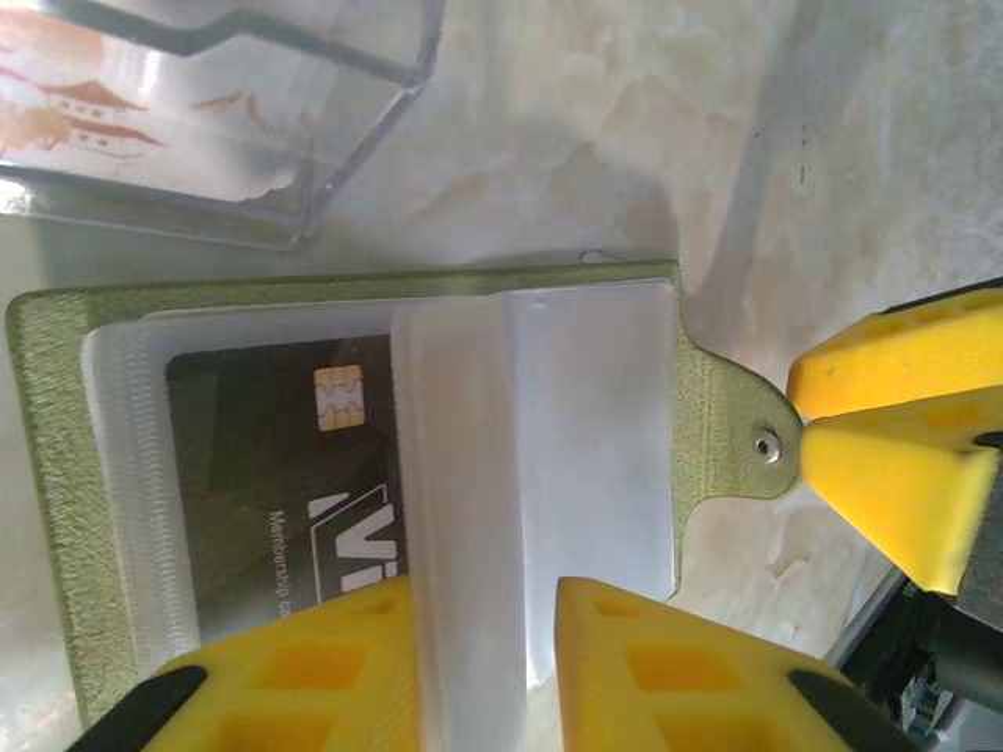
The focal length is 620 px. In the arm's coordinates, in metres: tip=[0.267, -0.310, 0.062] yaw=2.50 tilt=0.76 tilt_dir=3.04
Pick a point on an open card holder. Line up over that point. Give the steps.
Open card holder: pixel (713, 423)
Where the gripper would land: (391, 547)
Offset right in the image ≈ 0.107 m
Offset up in the image ≈ 0.014 m
Image right, in the arm's axes = (cos(yaw), sin(yaw)) = (cos(2.50), sin(2.50)) = (-0.801, 0.598)
Image up, in the arm's axes = (-sin(yaw), cos(yaw)) = (-0.598, -0.801)
Move = offset right * image right + offset up * image up = 0.107 * (-0.801, 0.598) + 0.014 * (-0.598, -0.801) = (-0.094, 0.053) m
New position = tip + move = (0.267, -0.310) + (-0.094, 0.053) = (0.173, -0.257) m
Length of the move = sqrt((-0.094)^2 + 0.053^2) = 0.108 m
Lined up already (within 0.02 m)? 0.108 >= 0.02, so no
